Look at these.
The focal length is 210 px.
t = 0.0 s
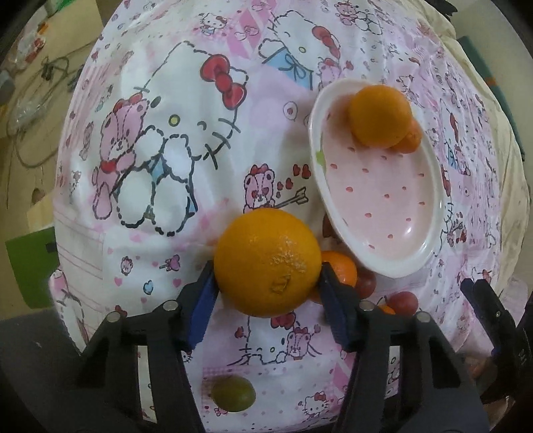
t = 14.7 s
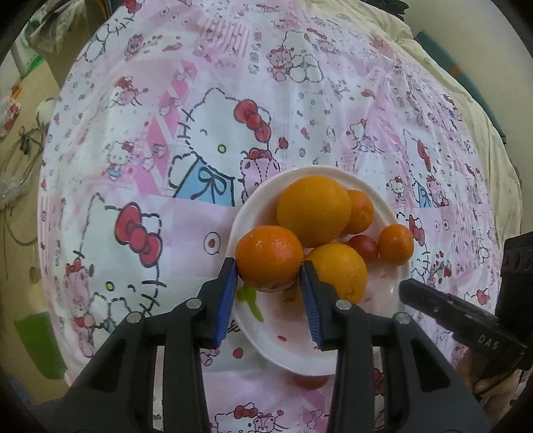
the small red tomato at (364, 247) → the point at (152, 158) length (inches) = 8
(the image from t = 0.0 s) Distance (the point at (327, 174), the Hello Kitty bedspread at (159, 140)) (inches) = 5
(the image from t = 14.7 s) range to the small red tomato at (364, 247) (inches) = 7
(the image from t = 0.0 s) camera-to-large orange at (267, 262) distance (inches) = 4
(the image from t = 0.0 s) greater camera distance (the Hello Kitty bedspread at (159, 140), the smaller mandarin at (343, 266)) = smaller mandarin
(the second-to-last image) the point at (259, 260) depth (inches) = 4
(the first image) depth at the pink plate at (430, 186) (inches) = 8
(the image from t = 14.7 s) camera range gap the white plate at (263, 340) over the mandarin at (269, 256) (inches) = 1
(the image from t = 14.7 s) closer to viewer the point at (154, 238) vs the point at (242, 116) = point at (154, 238)
